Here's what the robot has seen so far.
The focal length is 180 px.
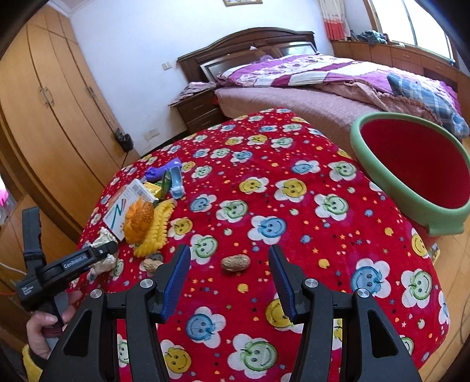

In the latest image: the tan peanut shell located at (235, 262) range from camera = 15cm
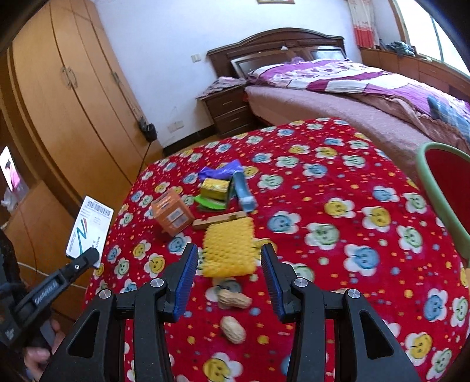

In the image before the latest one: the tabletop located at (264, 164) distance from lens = 26cm
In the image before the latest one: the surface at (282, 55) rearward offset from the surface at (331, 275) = 162cm
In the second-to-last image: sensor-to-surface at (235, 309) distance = 13cm
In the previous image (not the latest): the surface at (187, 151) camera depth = 40cm
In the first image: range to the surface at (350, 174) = 18cm
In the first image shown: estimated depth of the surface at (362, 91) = 48cm
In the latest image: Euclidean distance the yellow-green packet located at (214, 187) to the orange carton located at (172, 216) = 7cm
